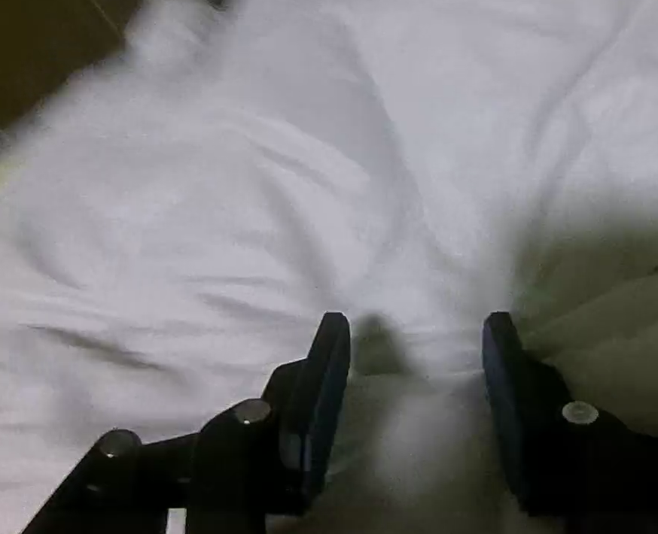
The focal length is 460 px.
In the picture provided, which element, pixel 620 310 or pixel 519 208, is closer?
pixel 620 310

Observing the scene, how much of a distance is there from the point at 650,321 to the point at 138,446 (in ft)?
0.389

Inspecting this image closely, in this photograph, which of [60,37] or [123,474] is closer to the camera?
[123,474]

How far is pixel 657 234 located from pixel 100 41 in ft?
4.224

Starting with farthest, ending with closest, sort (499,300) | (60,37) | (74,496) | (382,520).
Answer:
(60,37), (499,300), (382,520), (74,496)

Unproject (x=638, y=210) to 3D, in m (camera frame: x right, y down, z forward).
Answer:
(0.084, -0.014, 0.105)

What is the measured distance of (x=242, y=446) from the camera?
0.075m

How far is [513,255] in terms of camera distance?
121 millimetres

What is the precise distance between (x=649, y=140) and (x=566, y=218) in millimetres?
38

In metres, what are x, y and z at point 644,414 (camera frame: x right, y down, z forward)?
(0.069, 0.036, 0.083)

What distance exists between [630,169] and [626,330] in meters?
0.049

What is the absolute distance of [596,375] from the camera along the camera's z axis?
0.307ft

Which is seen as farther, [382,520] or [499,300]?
[499,300]

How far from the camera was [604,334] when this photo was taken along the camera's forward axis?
0.100m

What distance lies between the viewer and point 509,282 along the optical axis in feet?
0.391

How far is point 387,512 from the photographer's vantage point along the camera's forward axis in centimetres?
9.6

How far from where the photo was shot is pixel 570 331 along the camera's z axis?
0.343ft

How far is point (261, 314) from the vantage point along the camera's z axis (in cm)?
14.8

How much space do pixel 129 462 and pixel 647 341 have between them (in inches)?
4.54

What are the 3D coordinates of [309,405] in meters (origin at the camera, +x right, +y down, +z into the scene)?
(-0.004, 0.027, 0.086)

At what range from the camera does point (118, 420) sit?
0.146 metres

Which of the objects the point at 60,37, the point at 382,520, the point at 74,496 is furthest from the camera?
the point at 60,37

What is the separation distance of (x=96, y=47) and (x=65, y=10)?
0.462ft
